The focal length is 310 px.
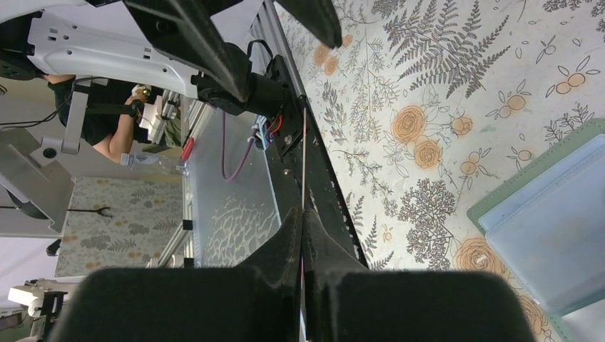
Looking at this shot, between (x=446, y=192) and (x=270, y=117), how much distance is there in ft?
1.065

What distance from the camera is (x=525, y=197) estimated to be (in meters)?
0.218

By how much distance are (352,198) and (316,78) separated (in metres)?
0.205

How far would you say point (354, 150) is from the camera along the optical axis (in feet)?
1.223

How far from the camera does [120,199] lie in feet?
7.061

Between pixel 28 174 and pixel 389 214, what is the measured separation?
0.675m

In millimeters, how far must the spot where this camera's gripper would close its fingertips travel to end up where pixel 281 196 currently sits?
332

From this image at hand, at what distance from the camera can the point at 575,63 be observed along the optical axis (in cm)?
21.2

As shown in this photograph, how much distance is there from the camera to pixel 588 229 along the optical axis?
0.184 meters

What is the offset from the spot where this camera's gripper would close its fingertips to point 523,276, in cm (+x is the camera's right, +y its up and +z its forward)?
(14.7, -5.0, 5.5)

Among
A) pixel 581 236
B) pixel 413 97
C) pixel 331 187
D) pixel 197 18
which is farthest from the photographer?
pixel 331 187

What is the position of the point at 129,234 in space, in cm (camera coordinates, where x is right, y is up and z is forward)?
(-117.5, -39.8, 204.5)

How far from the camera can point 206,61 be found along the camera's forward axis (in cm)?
13.5

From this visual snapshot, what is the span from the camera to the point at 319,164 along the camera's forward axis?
0.419 meters

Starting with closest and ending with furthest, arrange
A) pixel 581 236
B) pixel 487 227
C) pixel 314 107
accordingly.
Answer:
1. pixel 581 236
2. pixel 487 227
3. pixel 314 107

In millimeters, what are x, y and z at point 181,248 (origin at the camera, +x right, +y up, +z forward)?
(-344, -205, 854)

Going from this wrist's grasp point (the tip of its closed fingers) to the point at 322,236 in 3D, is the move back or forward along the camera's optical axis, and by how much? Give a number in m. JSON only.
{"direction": "back", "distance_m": 0.047}

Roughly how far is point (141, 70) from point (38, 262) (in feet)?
7.879

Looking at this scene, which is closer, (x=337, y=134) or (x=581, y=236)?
(x=581, y=236)

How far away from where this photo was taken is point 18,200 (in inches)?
20.58

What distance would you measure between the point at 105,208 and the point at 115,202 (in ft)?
0.238

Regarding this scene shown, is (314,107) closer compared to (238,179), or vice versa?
(314,107)

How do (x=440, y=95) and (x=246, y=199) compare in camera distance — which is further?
(x=246, y=199)

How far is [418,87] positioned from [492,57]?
0.233 ft

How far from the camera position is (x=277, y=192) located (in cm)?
49.2

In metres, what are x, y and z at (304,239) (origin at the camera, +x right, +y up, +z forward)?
(0.000, -0.021, 0.100)

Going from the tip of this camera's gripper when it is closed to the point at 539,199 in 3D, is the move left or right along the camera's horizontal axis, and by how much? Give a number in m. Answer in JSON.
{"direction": "right", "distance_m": 0.161}
